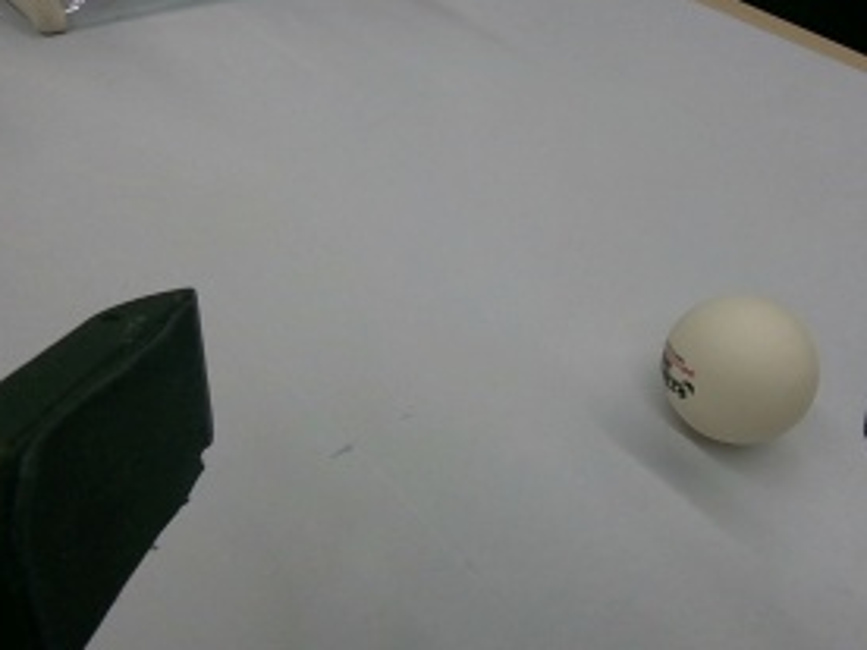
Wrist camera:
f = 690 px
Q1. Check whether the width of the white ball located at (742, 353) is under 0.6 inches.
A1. No

